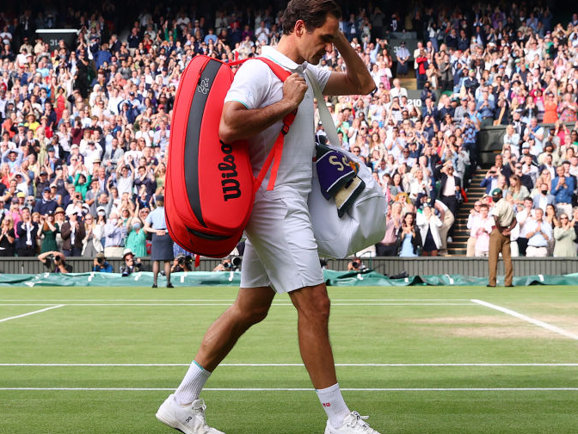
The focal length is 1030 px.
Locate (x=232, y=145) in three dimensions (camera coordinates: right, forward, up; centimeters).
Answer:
(-27, 499, 35)

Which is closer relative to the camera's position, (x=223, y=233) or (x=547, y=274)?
(x=223, y=233)

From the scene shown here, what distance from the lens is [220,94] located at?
5083mm

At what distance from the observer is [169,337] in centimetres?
1084

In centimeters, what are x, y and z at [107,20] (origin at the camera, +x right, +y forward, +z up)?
(-662, 3744, 715)

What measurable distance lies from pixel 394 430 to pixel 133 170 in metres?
21.5

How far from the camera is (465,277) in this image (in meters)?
21.4

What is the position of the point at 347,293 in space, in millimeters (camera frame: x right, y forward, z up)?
(1055, 18412, -1362)

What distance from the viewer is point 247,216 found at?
4933 millimetres

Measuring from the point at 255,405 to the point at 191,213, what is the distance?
1.86 metres

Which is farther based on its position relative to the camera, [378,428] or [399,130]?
[399,130]

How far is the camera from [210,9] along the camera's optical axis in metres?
37.1

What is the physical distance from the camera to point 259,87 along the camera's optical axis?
16.3 ft

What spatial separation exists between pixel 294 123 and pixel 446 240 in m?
18.9

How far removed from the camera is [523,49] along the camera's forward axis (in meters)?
29.6

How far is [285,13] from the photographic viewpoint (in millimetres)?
5196

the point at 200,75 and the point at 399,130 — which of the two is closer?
the point at 200,75

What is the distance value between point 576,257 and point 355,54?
17235 millimetres

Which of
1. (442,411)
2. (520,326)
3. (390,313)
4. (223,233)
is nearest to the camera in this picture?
(223,233)

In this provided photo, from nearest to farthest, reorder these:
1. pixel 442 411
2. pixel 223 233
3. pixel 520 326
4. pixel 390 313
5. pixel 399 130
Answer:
pixel 223 233, pixel 442 411, pixel 520 326, pixel 390 313, pixel 399 130

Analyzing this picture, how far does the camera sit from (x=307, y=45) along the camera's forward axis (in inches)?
201

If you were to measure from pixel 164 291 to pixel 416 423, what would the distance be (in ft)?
47.3

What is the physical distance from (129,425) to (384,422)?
4.57 ft
